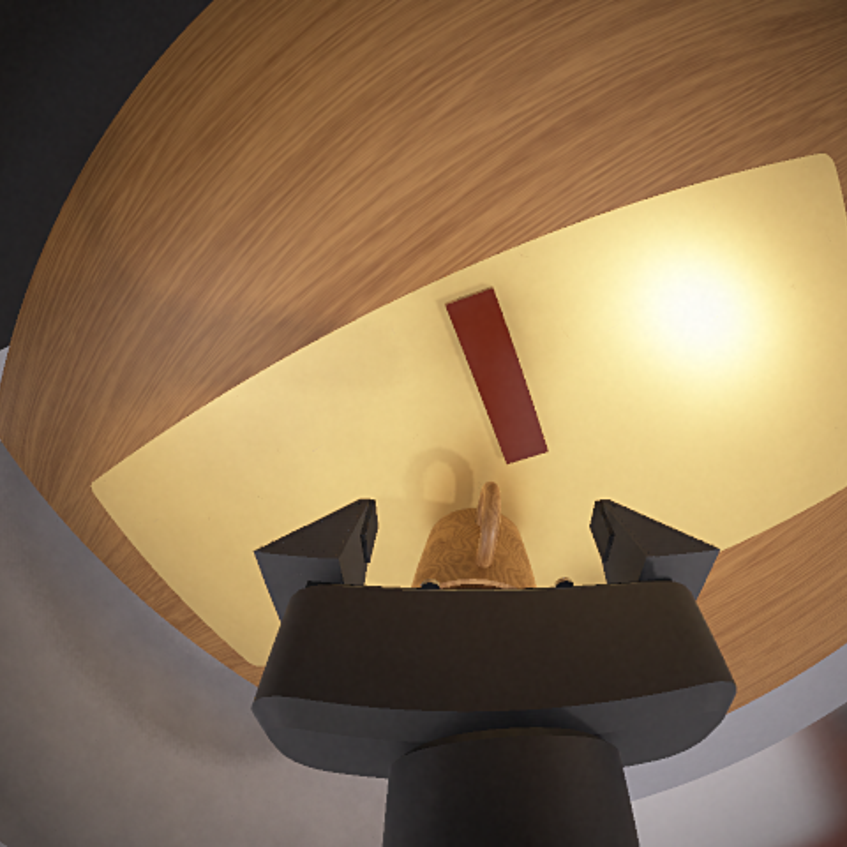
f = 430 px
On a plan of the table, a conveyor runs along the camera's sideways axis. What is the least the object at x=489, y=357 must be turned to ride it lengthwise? approx. 67°
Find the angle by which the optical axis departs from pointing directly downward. approx. 27°
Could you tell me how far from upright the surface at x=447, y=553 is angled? approx. 6°
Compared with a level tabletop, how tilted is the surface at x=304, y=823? approx. 90°
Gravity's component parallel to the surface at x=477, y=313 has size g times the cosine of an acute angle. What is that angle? approx. 90°
